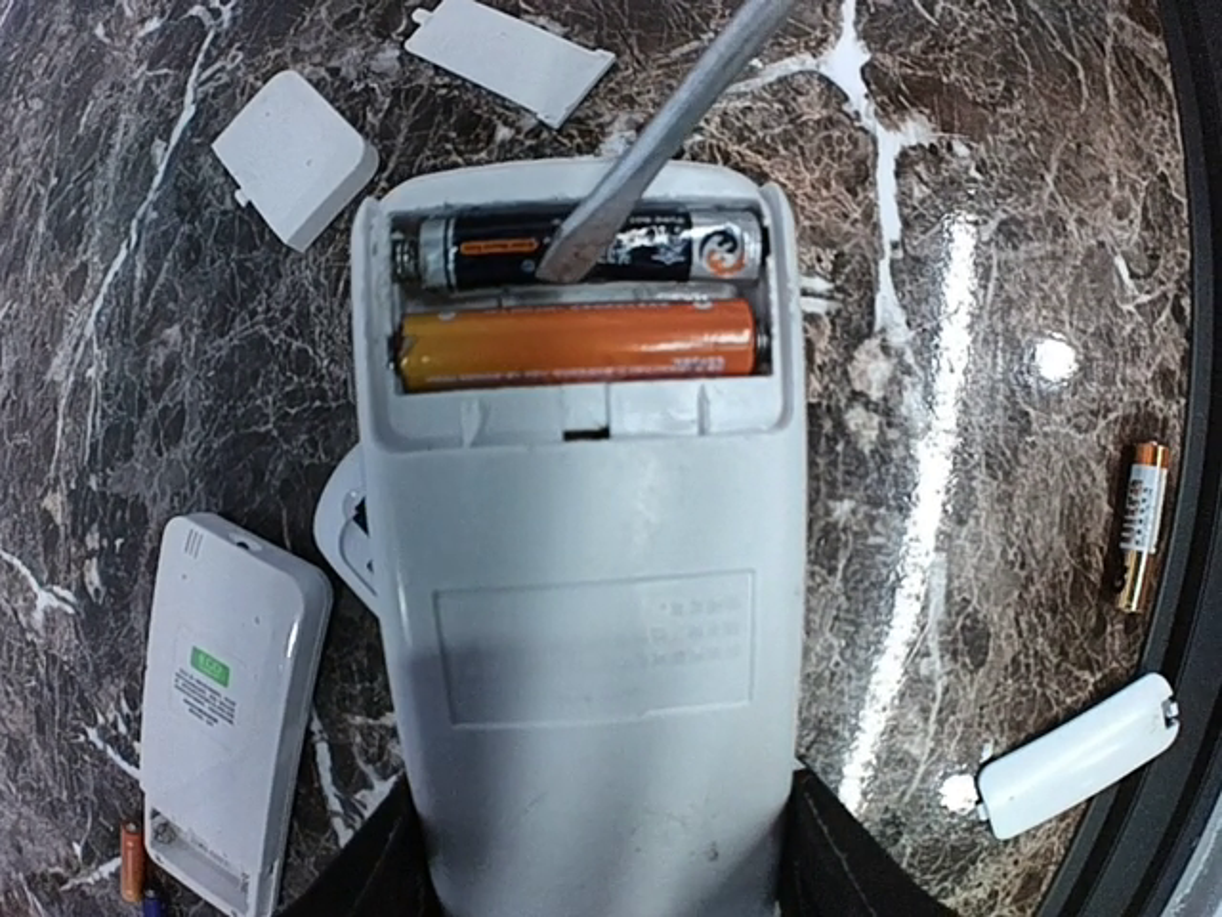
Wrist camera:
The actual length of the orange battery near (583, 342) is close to 4.1 cm.
